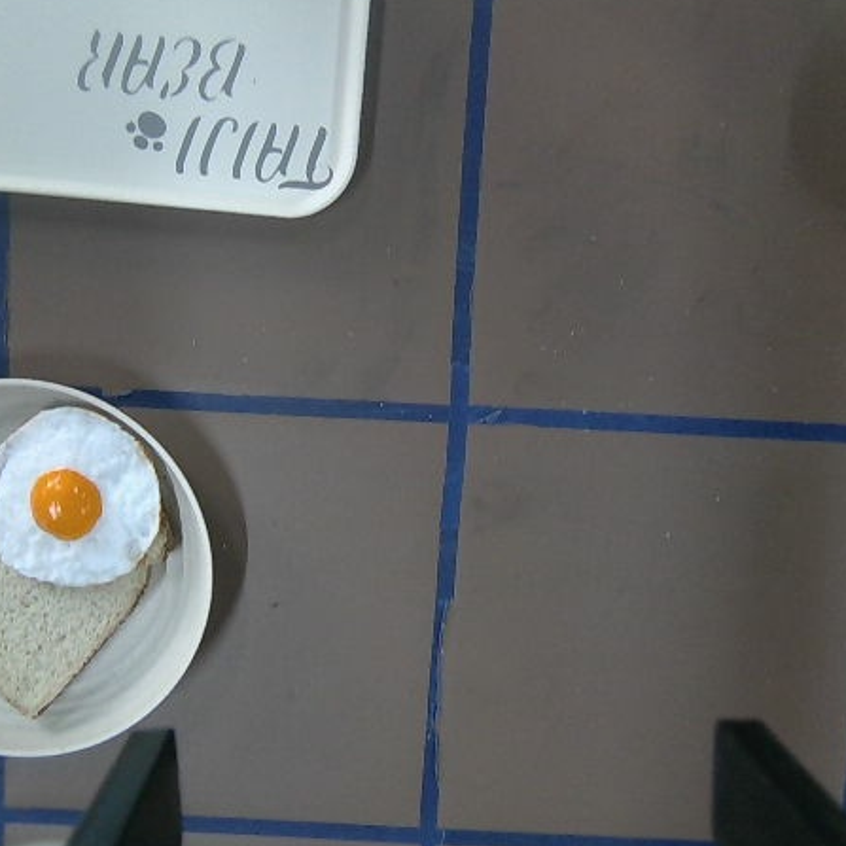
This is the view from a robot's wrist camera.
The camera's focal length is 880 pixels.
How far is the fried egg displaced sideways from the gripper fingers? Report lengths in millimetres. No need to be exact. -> 166 mm left
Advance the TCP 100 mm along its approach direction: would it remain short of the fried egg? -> yes
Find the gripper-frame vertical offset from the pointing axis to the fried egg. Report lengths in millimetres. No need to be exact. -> 4 mm up
